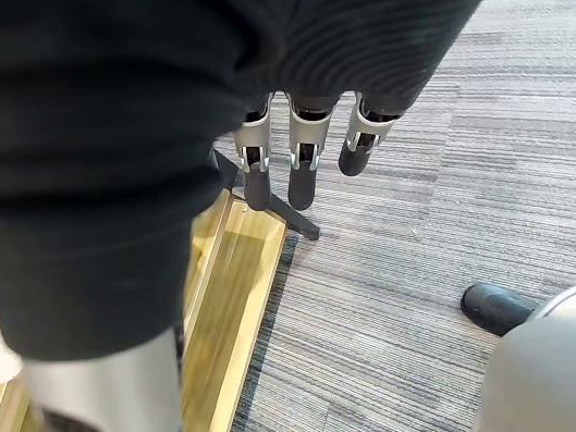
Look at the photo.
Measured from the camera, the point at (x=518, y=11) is 57 centimetres away.
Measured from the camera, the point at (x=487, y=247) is 51 centimetres away.
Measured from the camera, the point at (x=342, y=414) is 53 centimetres away.
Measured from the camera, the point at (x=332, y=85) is 9 centimetres away.
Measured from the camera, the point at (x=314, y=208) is 64 centimetres away.
